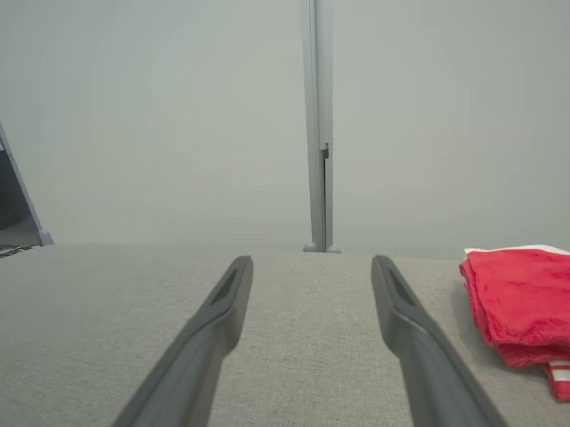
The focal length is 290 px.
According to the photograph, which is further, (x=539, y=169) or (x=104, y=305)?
(x=539, y=169)

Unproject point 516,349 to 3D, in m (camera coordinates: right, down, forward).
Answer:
(0.183, 0.107, 0.208)

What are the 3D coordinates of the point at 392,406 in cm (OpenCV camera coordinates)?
(7.8, 14.1, 19.6)

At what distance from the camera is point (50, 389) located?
242 millimetres

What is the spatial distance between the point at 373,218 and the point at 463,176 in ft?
0.714

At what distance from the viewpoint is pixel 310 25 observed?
0.639 metres

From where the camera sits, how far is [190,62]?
736 mm

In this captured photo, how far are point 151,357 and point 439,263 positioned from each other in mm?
382

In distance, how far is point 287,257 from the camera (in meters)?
0.456

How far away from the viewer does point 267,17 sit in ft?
2.156

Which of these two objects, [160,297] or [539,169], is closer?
[160,297]

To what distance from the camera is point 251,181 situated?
79.5cm

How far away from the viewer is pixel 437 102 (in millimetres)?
598

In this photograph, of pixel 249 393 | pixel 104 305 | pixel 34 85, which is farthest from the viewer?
pixel 34 85

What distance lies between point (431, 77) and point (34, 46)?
1.017 m

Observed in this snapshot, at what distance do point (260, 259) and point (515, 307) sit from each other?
32.3 cm

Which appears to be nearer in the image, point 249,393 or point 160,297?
point 249,393

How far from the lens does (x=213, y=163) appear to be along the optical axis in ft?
2.651

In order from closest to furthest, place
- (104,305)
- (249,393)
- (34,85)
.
(249,393) → (104,305) → (34,85)

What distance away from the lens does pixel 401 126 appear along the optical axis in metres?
0.634

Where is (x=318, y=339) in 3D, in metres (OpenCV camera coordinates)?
(0.031, 0.119, 0.266)

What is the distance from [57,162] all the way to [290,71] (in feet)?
2.565

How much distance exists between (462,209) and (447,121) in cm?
20.1
